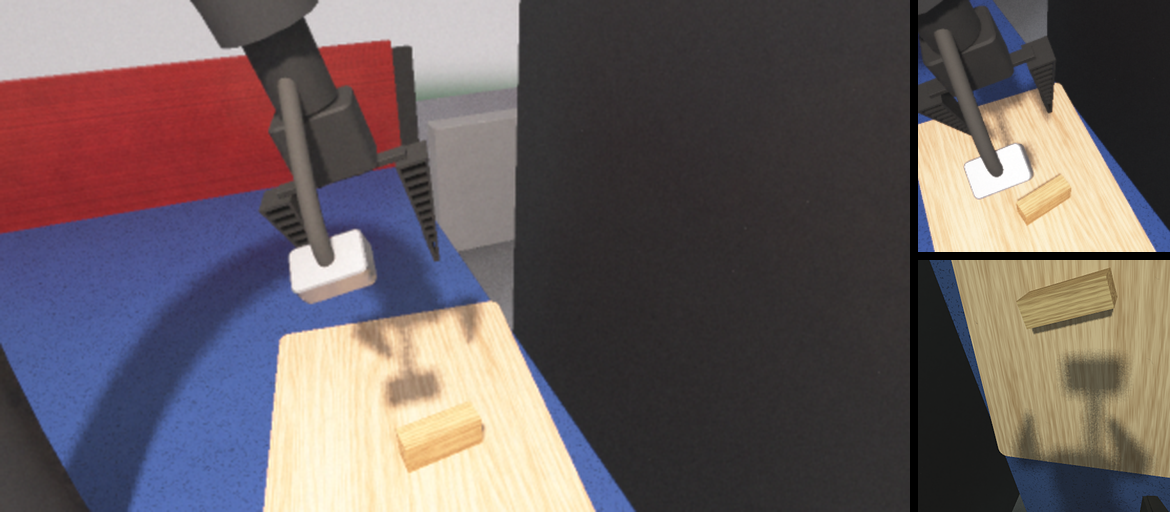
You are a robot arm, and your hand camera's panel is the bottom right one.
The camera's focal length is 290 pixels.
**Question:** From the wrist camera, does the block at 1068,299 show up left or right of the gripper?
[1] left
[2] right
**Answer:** 2

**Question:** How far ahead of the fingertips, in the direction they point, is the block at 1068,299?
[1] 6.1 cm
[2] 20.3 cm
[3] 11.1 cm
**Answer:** 2

